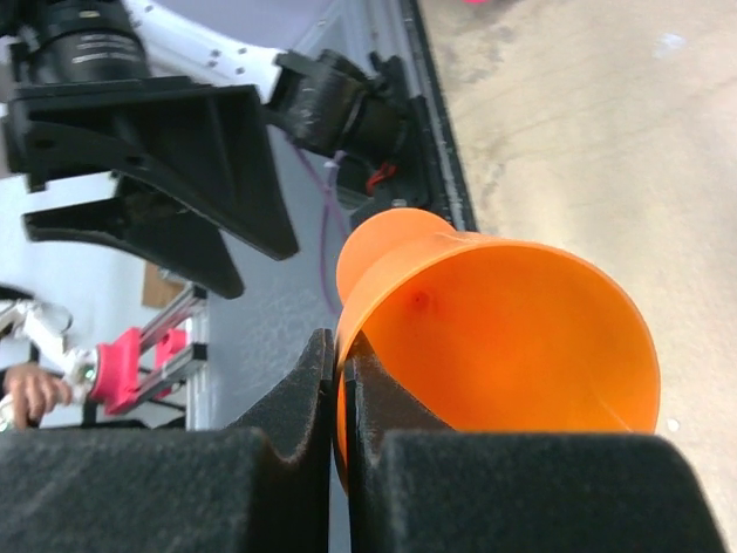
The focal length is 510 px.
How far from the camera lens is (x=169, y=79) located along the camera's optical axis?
0.211 m

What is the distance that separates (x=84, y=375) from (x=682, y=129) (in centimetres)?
101.3

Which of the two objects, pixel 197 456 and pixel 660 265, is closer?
pixel 197 456

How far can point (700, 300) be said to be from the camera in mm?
312

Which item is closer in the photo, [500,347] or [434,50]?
[500,347]

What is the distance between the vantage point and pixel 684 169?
33.3cm

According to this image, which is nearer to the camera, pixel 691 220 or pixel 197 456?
pixel 197 456

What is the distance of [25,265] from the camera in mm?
2281

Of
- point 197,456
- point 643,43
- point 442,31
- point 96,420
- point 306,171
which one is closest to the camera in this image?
point 197,456

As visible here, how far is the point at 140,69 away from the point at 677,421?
13.97 inches

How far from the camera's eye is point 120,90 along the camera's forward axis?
198 millimetres

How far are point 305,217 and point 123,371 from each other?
561 mm

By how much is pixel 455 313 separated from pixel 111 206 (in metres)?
0.205

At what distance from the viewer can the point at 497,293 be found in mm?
162

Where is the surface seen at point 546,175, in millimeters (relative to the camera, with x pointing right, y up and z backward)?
(140, 80, -410)

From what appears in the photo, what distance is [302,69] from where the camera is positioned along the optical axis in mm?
447

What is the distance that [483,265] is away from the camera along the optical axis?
15.9 cm

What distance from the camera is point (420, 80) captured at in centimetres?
54.2

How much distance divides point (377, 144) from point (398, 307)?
0.366m

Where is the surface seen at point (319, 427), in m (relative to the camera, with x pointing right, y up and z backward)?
(-0.008, -0.023, -0.077)

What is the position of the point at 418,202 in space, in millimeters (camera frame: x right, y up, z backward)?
(48, 72, -500)

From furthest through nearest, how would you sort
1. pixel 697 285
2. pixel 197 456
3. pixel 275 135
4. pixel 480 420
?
pixel 275 135, pixel 697 285, pixel 480 420, pixel 197 456

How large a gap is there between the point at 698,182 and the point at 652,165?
0.033 meters
